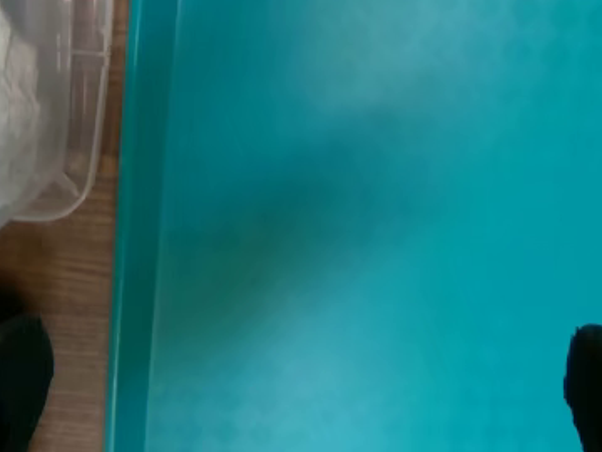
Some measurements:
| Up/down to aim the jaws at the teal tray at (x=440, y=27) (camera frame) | Up |
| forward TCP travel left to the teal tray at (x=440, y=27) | 16 centimetres |
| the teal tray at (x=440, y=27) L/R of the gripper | Right |
